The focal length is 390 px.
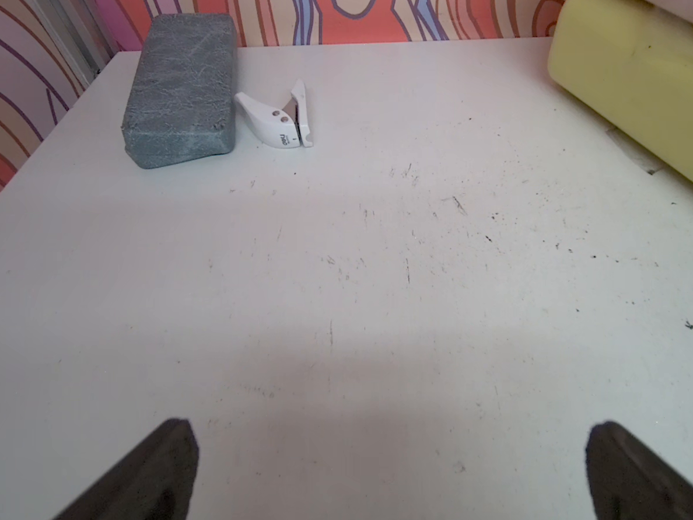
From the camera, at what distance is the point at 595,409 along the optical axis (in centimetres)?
16.4

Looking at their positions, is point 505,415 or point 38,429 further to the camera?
point 38,429

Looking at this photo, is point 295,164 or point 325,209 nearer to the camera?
point 325,209

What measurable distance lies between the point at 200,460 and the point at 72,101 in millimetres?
388

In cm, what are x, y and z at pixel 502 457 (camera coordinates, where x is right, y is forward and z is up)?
(6.5, 16.0, -7.5)

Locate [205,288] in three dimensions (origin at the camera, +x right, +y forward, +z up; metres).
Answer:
(-0.074, 0.228, -0.013)

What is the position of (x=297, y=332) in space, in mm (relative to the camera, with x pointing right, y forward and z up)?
(-22, 205, -33)

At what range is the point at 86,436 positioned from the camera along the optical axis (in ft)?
0.63

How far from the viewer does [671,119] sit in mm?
201

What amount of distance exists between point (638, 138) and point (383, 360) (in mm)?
212

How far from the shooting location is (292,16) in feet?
1.28

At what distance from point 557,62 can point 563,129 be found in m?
0.05

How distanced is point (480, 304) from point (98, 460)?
0.591ft

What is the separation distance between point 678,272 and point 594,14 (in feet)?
0.53

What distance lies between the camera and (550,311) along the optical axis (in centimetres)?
19.1

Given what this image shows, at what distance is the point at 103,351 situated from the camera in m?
0.21

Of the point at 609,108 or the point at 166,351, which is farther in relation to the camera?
the point at 609,108

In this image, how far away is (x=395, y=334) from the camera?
0.20 meters

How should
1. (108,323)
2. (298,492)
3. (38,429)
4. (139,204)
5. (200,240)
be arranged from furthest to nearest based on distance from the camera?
(139,204) > (200,240) > (108,323) > (38,429) > (298,492)

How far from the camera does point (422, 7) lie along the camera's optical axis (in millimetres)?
369

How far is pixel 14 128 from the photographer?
0.36 metres

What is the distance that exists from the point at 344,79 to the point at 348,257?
0.592ft

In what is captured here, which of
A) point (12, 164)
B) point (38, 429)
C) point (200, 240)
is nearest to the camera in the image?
point (38, 429)
